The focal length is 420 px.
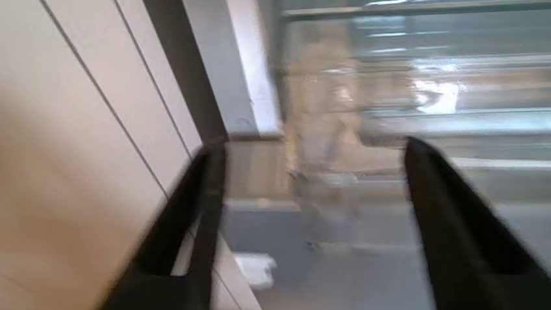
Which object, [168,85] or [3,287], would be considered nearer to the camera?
[168,85]

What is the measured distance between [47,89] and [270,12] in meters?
0.22

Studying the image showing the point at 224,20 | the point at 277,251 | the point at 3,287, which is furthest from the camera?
the point at 3,287

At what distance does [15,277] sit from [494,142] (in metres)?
0.90

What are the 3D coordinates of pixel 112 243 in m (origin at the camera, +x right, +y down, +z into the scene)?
(-0.253, 0.137, 0.654)

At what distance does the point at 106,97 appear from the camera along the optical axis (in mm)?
383

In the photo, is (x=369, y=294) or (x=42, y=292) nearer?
(x=369, y=294)

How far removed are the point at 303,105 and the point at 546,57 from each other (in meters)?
0.19

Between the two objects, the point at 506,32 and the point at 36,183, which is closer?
the point at 506,32

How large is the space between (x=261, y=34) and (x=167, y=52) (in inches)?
3.38

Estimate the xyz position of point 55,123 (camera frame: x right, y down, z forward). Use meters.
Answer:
(-0.218, -0.031, 0.420)

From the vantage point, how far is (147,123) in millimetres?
410

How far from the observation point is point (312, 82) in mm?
334

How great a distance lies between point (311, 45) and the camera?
32.3cm

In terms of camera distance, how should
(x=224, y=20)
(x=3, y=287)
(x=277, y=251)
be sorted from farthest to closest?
(x=3, y=287) → (x=277, y=251) → (x=224, y=20)

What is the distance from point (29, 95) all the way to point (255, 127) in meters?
0.21

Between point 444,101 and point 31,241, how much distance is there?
2.147 ft

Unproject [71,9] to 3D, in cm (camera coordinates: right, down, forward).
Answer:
(-14.7, -10.5, 30.7)

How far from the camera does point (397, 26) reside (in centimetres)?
32.9

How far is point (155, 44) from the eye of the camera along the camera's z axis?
0.33m

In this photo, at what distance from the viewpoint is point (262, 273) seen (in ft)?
1.53

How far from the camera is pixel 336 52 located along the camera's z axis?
1.082ft

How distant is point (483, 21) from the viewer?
323mm
